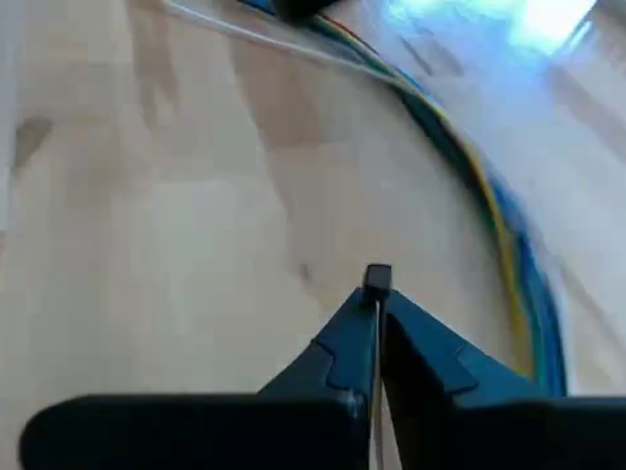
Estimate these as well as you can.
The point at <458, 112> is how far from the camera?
209mm.
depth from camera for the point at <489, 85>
232mm.
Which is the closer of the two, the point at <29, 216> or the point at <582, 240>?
The point at <29, 216>.
